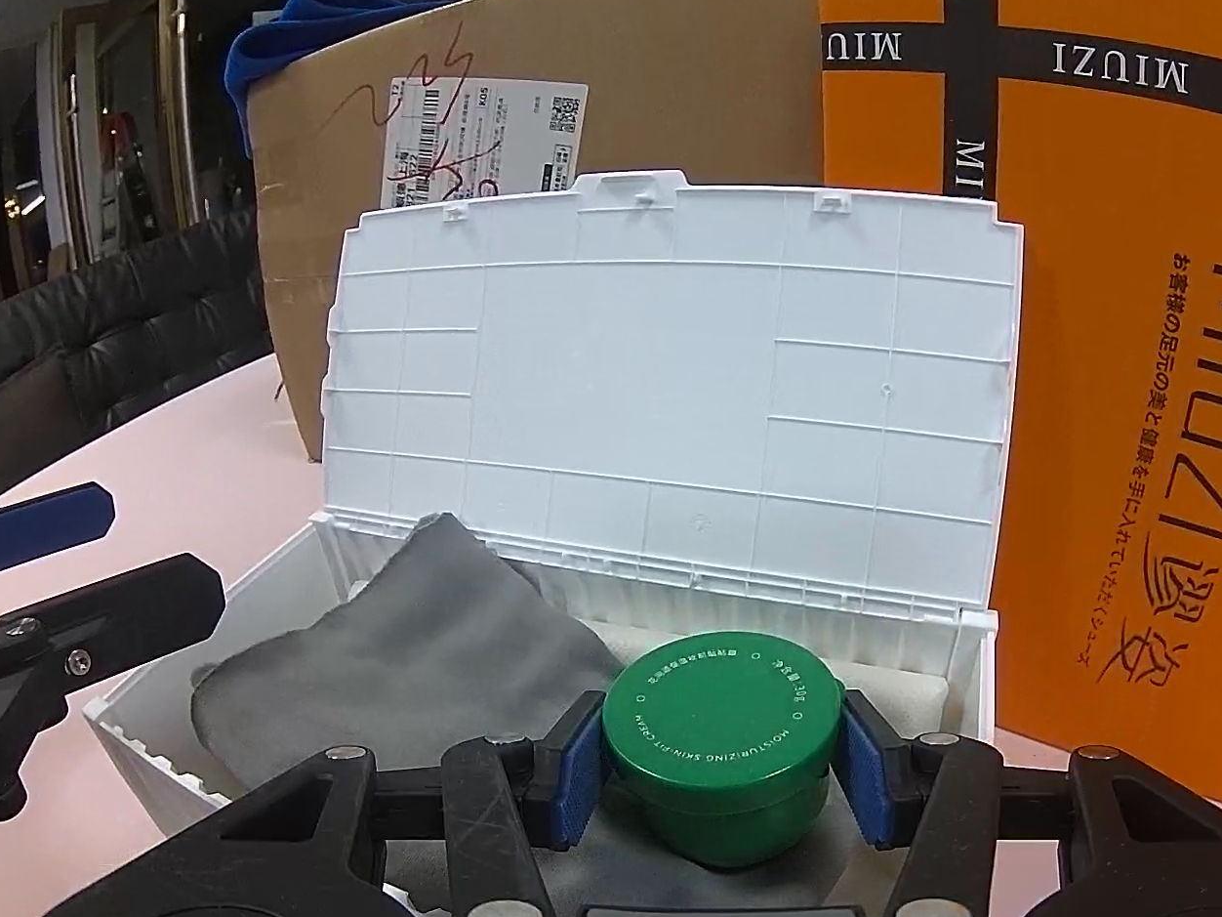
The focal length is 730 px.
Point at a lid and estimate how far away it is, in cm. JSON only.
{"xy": [763, 393], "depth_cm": 17.8}
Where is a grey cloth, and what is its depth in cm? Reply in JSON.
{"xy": [448, 648], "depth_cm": 18.3}
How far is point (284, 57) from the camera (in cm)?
31.7
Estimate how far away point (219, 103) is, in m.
2.414
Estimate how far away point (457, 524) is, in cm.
19.7
